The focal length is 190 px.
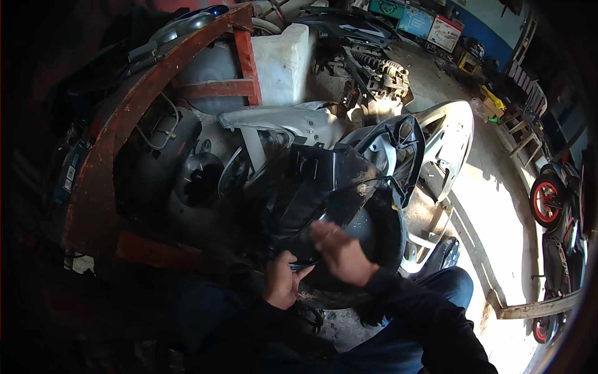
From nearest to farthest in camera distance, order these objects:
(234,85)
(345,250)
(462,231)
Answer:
(345,250), (234,85), (462,231)

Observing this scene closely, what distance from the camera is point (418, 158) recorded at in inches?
25.20

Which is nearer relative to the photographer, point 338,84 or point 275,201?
point 275,201

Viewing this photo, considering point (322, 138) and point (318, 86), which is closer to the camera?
point (322, 138)

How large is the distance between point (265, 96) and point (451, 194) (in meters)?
1.142

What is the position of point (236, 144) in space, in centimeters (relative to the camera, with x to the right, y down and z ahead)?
(-33.2, -24.8, 90.9)

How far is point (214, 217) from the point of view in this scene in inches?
29.12

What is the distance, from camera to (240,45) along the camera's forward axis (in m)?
0.536

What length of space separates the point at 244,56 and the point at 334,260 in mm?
757

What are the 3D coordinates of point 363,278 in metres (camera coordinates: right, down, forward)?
(0.116, 0.163, 0.327)

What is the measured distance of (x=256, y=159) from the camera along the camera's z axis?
2.115 feet

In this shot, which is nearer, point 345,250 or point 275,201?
point 345,250

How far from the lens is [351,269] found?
32.7 cm

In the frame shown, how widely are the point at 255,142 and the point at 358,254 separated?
0.494 meters

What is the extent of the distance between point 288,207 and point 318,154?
141mm

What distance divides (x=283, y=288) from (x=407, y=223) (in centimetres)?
74.5

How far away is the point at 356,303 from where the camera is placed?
0.470 m

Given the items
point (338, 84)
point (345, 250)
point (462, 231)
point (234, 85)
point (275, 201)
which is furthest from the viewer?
point (338, 84)

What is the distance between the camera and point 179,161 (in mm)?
693

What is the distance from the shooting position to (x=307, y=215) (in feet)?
1.375

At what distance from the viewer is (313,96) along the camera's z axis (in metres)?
1.064

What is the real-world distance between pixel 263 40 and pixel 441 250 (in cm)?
119.9

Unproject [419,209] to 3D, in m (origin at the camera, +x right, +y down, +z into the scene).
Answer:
(0.592, 0.081, 0.837)
